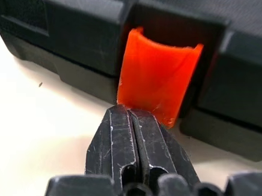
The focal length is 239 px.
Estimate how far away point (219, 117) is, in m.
0.10
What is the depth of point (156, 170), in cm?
6.0
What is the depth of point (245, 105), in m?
0.09
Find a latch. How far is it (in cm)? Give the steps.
Pixel: (159, 79)
Opposite edges: (121, 64), (187, 86)
Size in pixels = sqrt((187 - 121)^2 + (86 - 64)^2) = 70 px
Actual size: about 2.6 cm
Depth = focal length * actual size / size in pixels = 239 * 2.6 / 70 = 8.9 cm
